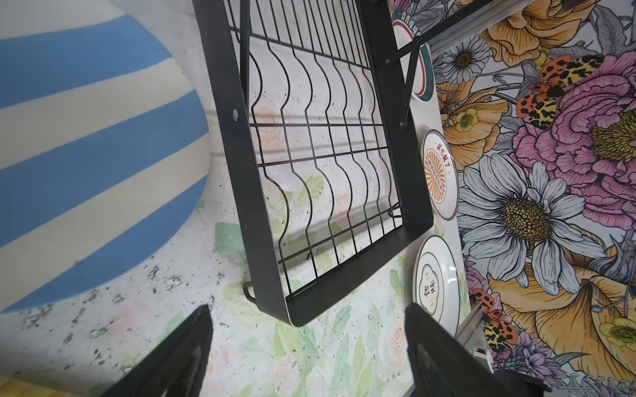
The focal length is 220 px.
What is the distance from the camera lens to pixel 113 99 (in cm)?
16.6

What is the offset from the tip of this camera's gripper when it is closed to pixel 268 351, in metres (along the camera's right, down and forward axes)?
(-0.040, 0.098, 0.126)

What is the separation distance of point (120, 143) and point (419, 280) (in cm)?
48.0

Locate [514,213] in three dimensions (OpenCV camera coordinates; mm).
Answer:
(531, 55, 578)

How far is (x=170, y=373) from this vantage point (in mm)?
65

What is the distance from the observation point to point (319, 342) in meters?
0.261

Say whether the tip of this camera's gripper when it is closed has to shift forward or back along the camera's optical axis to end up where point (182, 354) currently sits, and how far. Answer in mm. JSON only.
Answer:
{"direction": "back", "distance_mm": 23}

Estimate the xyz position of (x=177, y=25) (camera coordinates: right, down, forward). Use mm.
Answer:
(-123, -143, 206)

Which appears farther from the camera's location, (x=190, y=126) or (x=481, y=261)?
(x=481, y=261)

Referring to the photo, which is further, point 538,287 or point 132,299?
point 538,287

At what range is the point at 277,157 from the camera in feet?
0.824

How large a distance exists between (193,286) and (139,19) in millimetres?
215

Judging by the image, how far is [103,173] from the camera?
15.7cm

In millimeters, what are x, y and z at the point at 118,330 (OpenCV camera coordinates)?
(-133, 90, 154)

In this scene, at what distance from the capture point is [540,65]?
0.537 m

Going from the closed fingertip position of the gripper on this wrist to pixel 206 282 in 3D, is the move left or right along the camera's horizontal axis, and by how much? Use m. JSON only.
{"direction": "left", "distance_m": 0.089}

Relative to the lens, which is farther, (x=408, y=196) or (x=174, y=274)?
(x=408, y=196)

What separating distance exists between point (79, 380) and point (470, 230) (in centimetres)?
79.9

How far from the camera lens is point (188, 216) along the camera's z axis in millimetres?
180

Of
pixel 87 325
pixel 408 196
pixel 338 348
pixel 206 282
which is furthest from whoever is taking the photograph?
pixel 408 196

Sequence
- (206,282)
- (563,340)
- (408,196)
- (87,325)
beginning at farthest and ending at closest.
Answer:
(563,340), (408,196), (206,282), (87,325)

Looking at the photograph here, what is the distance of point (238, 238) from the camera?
0.216m

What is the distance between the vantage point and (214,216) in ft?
0.671

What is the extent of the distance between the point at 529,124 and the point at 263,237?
0.724 meters

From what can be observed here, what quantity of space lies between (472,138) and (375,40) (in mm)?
473

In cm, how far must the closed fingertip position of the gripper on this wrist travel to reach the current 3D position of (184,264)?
13.7

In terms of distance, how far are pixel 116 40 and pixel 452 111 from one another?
30.98 inches
